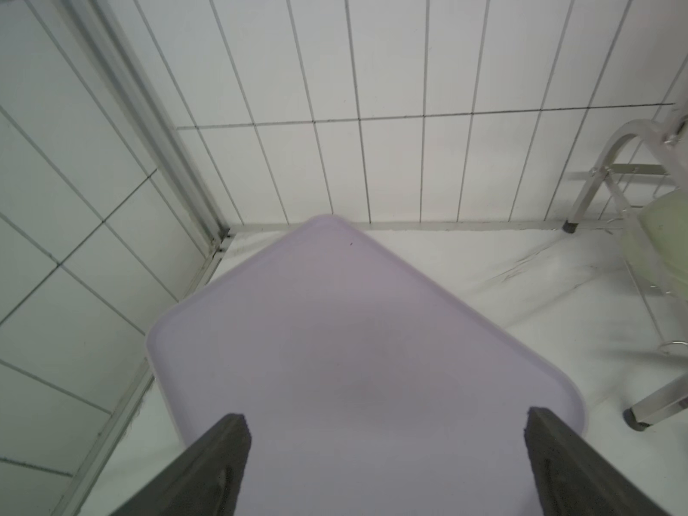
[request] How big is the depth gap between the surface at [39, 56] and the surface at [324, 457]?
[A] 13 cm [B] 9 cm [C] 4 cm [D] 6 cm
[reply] C
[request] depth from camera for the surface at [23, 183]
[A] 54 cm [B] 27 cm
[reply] B
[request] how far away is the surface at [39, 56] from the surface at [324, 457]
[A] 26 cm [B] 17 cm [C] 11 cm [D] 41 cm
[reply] D
